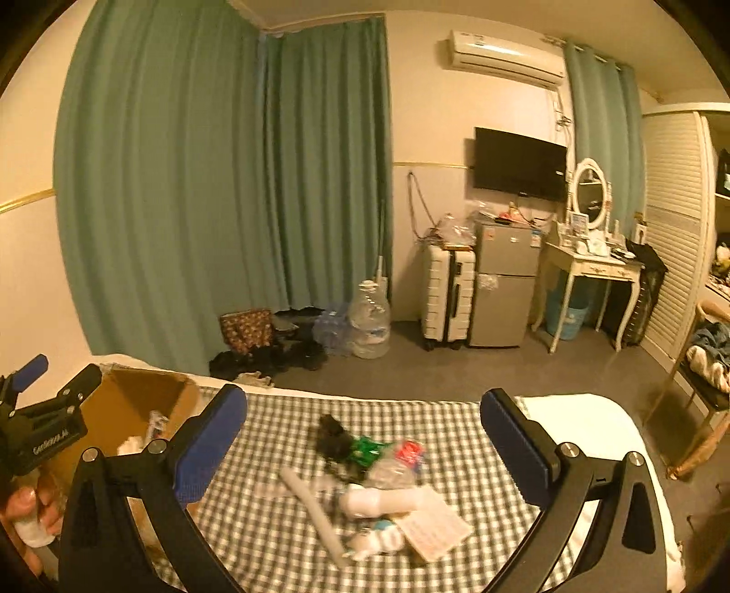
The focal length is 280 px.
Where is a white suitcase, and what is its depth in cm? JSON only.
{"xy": [450, 270], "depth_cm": 152.0}
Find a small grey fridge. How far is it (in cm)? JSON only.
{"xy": [508, 252], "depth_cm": 144.5}
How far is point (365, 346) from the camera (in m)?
1.626
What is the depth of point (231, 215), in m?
1.502
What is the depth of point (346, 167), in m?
1.776
